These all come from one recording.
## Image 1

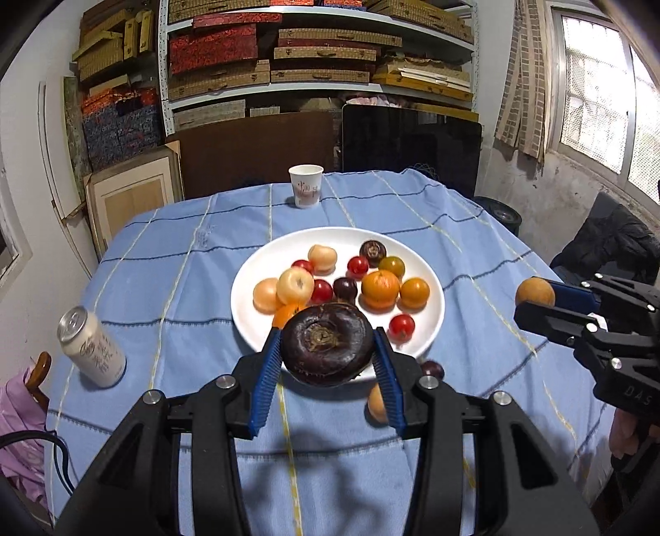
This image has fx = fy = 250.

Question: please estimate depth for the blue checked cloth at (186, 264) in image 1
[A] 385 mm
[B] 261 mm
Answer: [A]

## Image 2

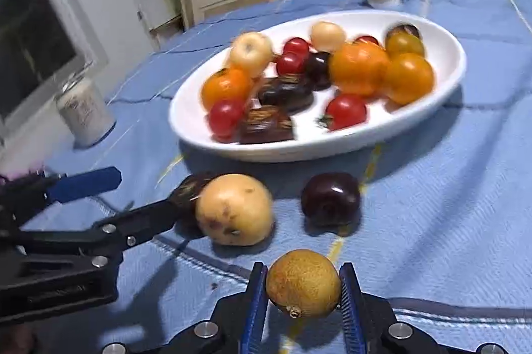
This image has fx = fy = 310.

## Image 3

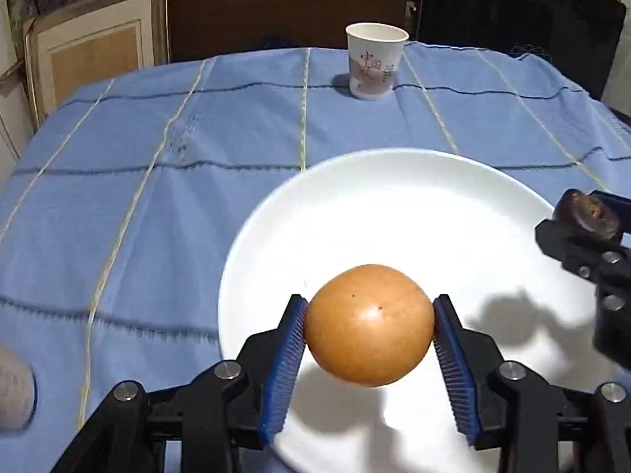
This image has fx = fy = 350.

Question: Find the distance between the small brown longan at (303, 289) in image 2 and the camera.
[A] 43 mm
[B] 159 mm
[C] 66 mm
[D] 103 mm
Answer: [D]

